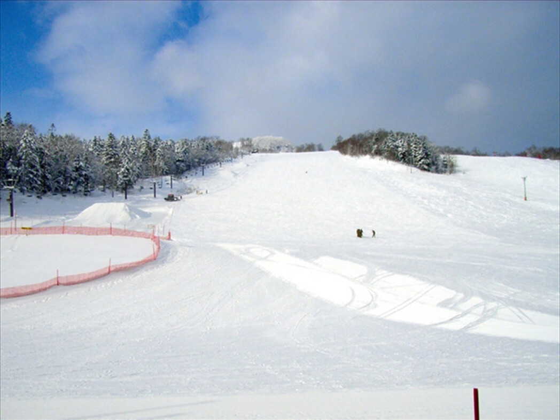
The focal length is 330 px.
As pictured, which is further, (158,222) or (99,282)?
(158,222)

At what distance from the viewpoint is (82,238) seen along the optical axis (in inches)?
1017

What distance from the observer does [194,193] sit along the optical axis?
64.6 metres

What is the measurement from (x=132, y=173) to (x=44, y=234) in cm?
4102

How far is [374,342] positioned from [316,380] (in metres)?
3.43

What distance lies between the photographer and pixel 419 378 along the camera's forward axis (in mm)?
8398

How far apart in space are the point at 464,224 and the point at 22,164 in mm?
61453

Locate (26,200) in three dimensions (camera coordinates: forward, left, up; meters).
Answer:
(49.34, 37.43, 1.38)

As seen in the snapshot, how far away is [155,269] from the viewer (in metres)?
19.7

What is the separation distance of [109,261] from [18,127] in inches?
2588

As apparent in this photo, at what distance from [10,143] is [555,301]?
67473 mm

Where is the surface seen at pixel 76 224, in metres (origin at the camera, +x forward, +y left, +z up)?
(37.72, 22.94, -1.60)

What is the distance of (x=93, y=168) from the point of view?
65.8m

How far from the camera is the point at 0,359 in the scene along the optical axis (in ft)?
32.1

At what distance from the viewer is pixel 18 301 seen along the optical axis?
48.2 feet

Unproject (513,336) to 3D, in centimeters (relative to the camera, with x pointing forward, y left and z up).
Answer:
(1146, -802, -435)

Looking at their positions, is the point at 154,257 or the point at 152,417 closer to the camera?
the point at 152,417

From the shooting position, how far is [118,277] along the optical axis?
17.9 m

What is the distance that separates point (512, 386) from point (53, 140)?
82708 millimetres

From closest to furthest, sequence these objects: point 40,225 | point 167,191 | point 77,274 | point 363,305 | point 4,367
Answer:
point 4,367 → point 363,305 → point 77,274 → point 40,225 → point 167,191

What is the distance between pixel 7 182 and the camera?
48.7 metres

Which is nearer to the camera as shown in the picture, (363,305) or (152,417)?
(152,417)

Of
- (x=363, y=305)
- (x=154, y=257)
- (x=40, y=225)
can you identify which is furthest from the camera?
(x=40, y=225)
